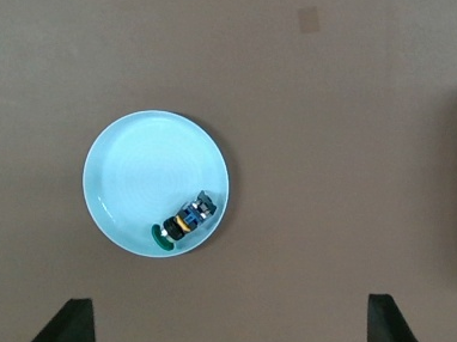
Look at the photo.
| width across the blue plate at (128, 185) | 0.185m |
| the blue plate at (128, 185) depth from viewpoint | 0.592m |
